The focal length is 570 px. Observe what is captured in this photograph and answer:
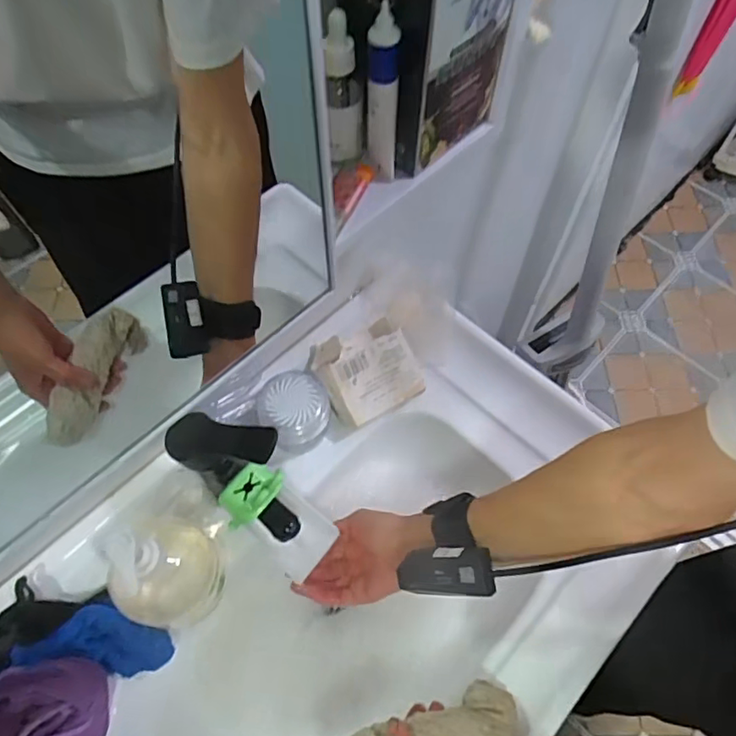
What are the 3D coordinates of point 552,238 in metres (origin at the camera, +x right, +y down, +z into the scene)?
(0.362, -0.253, 1.121)

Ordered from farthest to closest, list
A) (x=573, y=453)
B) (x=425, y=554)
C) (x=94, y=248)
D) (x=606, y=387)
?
(x=606, y=387) > (x=94, y=248) > (x=425, y=554) > (x=573, y=453)

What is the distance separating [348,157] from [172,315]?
0.238 metres

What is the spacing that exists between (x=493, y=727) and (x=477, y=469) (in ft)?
0.830

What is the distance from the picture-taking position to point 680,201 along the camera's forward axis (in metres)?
1.789

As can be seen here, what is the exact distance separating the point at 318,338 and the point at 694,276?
1483 mm

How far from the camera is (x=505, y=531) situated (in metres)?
0.420

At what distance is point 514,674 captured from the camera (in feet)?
1.585

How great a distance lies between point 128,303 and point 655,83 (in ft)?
2.042

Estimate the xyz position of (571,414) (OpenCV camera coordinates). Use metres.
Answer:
(0.204, 0.047, 0.575)

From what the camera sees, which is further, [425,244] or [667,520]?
[425,244]

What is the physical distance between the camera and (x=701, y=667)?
64.9 centimetres

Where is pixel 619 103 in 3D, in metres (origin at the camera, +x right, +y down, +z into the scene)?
(0.356, -0.374, 0.811)

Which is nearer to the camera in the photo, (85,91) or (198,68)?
(198,68)

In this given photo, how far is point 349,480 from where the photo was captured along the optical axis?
0.621m

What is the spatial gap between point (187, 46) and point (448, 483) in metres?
0.476

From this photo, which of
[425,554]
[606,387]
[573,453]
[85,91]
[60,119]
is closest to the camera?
[573,453]

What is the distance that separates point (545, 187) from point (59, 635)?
0.912 meters

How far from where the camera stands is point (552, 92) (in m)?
0.750

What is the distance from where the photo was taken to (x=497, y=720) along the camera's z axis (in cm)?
42.4

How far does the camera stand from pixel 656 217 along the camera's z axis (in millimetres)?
1764

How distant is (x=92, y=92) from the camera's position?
0.531 m

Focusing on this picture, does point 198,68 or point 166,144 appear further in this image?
point 166,144
